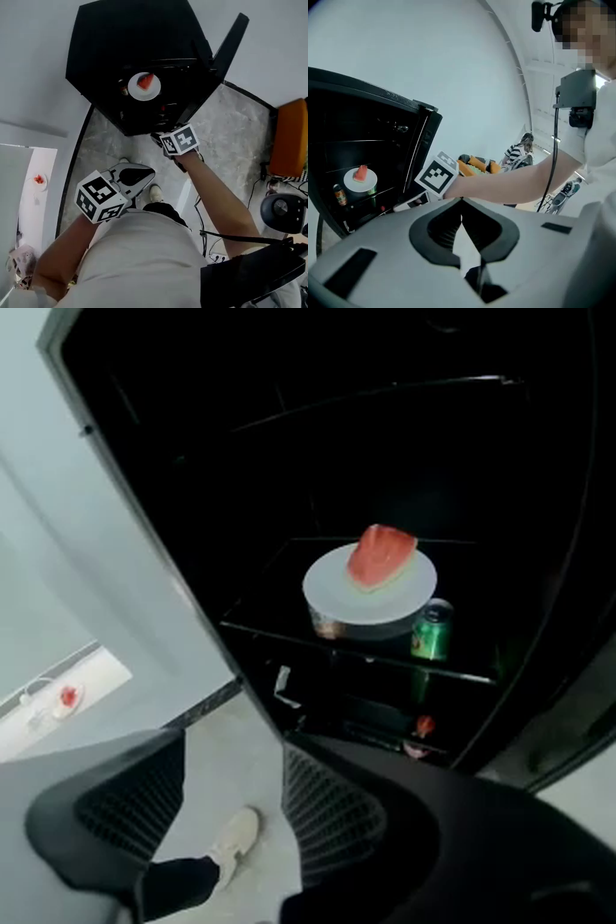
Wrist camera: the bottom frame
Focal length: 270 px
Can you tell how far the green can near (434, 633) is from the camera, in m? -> 0.398 meters
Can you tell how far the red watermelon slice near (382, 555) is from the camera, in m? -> 0.294 meters
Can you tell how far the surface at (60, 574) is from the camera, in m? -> 0.462 meters
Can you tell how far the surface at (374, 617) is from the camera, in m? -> 0.281 meters
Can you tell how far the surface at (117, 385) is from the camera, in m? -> 0.152 meters
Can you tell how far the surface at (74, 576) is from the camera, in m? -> 0.487 meters
